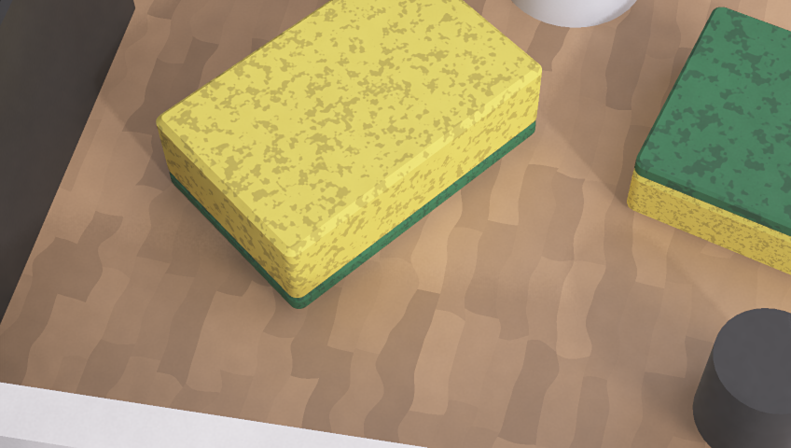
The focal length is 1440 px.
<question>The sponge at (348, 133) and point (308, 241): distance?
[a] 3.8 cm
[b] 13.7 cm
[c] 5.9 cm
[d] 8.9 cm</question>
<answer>[a]</answer>
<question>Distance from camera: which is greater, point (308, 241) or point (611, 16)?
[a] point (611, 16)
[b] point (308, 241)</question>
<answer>[a]</answer>
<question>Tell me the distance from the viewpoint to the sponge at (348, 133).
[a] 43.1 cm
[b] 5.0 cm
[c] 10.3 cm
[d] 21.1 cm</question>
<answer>[a]</answer>
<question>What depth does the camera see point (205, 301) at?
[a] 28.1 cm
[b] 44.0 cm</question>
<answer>[b]</answer>
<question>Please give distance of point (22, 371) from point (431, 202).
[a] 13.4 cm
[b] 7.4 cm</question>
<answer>[a]</answer>
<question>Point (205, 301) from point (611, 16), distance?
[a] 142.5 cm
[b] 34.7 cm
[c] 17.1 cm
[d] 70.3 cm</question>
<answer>[c]</answer>
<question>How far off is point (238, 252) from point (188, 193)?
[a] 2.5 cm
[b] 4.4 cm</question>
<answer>[a]</answer>
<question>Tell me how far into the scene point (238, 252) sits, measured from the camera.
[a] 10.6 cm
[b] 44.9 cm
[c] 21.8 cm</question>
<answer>[b]</answer>
